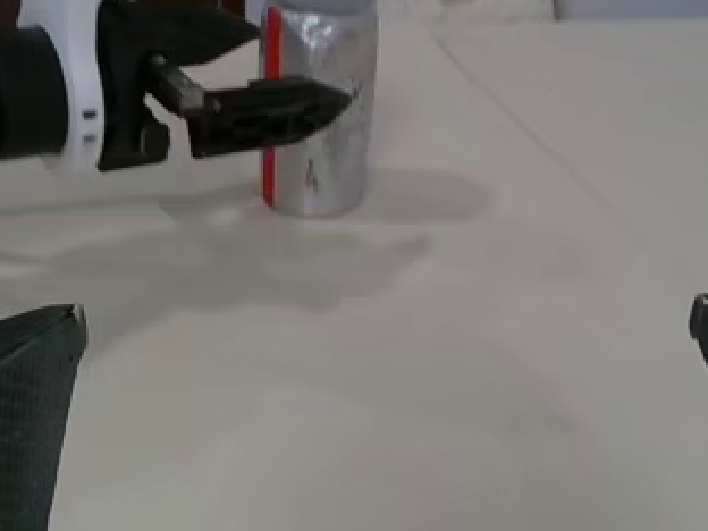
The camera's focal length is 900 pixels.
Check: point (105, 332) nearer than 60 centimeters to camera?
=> Yes.
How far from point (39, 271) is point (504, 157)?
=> About 26.0 centimeters apart.
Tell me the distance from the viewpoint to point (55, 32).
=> Depth: 30.2 centimeters.
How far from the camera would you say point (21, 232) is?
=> That's 39.5 centimeters.
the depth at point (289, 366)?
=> Close to 33.0 centimeters.
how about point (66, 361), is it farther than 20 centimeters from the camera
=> No.
